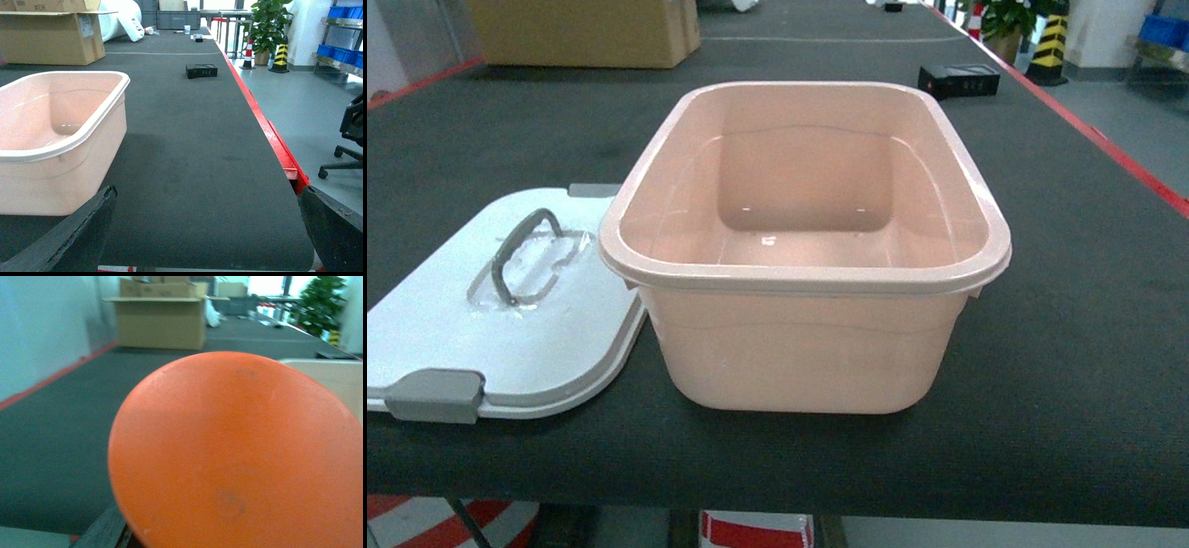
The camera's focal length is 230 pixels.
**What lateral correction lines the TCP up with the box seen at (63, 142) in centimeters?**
My estimate is 15.5 centimeters left.

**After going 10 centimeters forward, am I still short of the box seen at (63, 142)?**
yes

